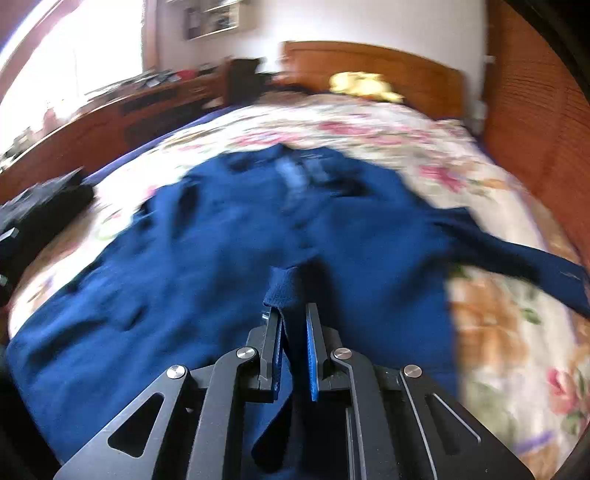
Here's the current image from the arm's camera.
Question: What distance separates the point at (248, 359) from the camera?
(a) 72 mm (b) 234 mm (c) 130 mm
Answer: a

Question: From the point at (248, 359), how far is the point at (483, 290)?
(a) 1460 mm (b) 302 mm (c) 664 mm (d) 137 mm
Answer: b

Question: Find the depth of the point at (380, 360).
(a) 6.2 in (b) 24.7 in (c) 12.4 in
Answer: a

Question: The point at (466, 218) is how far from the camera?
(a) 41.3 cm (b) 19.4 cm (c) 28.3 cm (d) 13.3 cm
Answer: c

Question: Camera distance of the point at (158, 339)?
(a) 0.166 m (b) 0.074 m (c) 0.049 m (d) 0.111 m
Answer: a

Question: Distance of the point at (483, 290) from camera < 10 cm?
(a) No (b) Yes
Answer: a

